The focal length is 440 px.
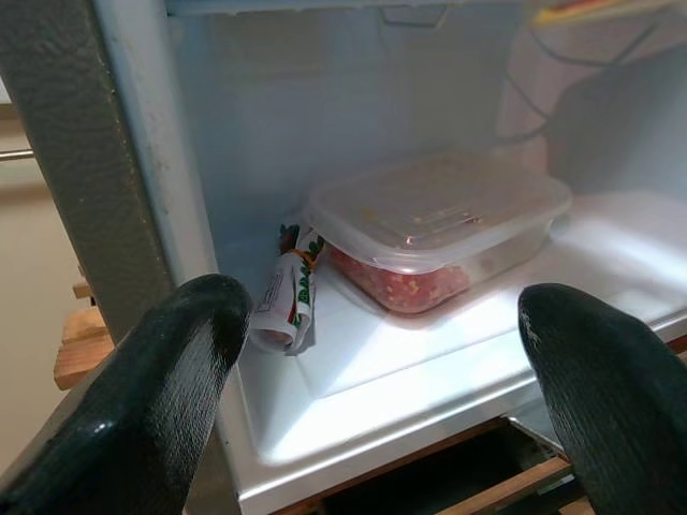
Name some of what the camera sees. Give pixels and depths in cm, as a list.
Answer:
- small rolled packet [288, 302]: 28.2 cm
- flat lidded box [439, 220]: 31.1 cm

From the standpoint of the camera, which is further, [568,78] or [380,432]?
[568,78]

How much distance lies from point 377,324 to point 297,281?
62mm

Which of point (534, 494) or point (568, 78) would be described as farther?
point (568, 78)

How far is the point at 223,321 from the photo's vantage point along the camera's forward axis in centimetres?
8.7

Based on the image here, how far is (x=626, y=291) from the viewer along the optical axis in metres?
0.334

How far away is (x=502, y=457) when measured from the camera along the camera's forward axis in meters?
0.271

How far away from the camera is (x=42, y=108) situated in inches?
3.96

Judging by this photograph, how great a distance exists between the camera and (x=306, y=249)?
336 mm

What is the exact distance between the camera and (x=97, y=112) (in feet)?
0.346

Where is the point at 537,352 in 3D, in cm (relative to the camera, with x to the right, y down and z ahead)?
(4.1, 2.0, 9.3)

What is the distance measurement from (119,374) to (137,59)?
0.261ft

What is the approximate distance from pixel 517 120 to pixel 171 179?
39.7 cm

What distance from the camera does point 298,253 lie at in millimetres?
326

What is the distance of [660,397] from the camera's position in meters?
0.059

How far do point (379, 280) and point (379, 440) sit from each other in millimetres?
104

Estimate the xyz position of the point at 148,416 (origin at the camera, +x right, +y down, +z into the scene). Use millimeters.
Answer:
(-27, 22, 60)
